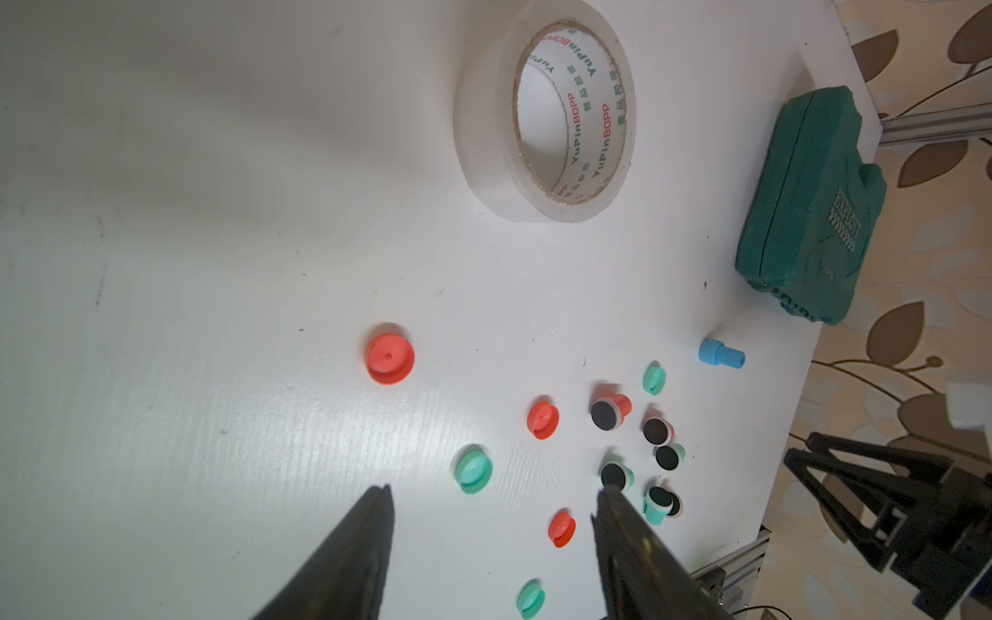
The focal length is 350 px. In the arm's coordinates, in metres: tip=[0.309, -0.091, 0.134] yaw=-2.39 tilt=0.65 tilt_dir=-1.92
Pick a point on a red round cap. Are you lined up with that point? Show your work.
Red round cap: at (390, 352)
Going straight down, the gripper lands at: (374, 372)
Offset right in the image ≈ 0.009 m
Offset up in the image ≈ 0.009 m
Image right, in the arm's axes = (cos(yaw), sin(yaw)) = (cos(-2.39), sin(-2.39)) = (-0.731, -0.683)
Image up, in the arm's axes = (-sin(yaw), cos(yaw)) = (0.683, -0.731)
Move = offset right × image right + offset up × image up = 0.009 × (-0.731, -0.683) + 0.009 × (0.683, -0.731) = (0.000, -0.013) m
Target = tip + move = (0.309, -0.091) + (0.000, -0.013) = (0.309, -0.104) m
Distance to move = √(0.000² + (-0.013)²) = 0.013 m
Lined up (within 0.02 m)? 0.013 < 0.02, so yes
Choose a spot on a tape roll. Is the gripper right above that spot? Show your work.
Tape roll: at (559, 52)
Going straight down, the gripper lands at: (374, 372)
Offset right in the image ≈ 0.104 m
Offset up in the image ≈ 0.163 m
Image right, in the arm's axes = (cos(yaw), sin(yaw)) = (cos(-2.39), sin(-2.39)) = (-0.731, -0.683)
Image up, in the arm's axes = (-sin(yaw), cos(yaw)) = (0.683, -0.731)
Move = offset right × image right + offset up × image up = 0.104 × (-0.731, -0.683) + 0.163 × (0.683, -0.731) = (0.035, -0.190) m
Target = tip + move = (0.309, -0.091) + (0.035, -0.190) = (0.344, -0.281) m
Distance to move = √(0.035² + (-0.190)²) = 0.193 m
Lined up (within 0.02 m)? 0.193 ≥ 0.02, so no
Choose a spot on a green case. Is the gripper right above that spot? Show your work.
Green case: at (821, 192)
Going straight down, the gripper lands at: (374, 372)
Offset right in the image ≈ 0.431 m
Offset up in the image ≈ 0.110 m
Image right, in the arm's axes = (cos(yaw), sin(yaw)) = (cos(-2.39), sin(-2.39)) = (-0.731, -0.683)
Image up, in the arm's axes = (-sin(yaw), cos(yaw)) = (0.683, -0.731)
Move = offset right × image right + offset up × image up = 0.431 × (-0.731, -0.683) + 0.110 × (0.683, -0.731) = (-0.240, -0.375) m
Target = tip + move = (0.309, -0.091) + (-0.240, -0.375) = (0.069, -0.466) m
Distance to move = √((-0.240)² + (-0.375)²) = 0.445 m
Lined up (within 0.02 m)? 0.445 ≥ 0.02, so no
